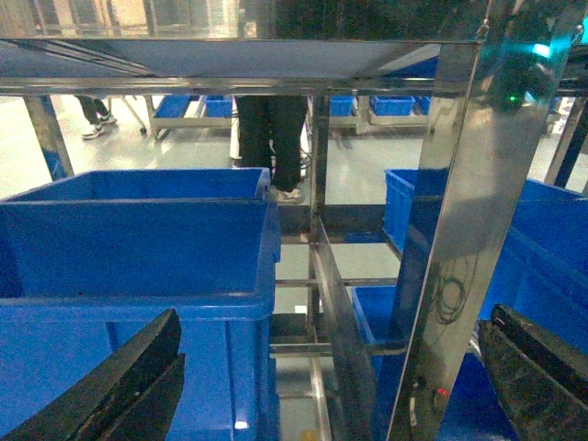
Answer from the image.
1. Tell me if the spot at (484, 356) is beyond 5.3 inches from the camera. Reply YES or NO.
NO
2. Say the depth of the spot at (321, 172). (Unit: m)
0.960 metres
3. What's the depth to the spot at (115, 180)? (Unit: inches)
35.7 inches
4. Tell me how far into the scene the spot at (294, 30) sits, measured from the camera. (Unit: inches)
5.3 inches
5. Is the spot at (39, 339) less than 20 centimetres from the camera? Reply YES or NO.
NO
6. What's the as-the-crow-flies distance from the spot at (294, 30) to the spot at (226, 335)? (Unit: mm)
261 millimetres
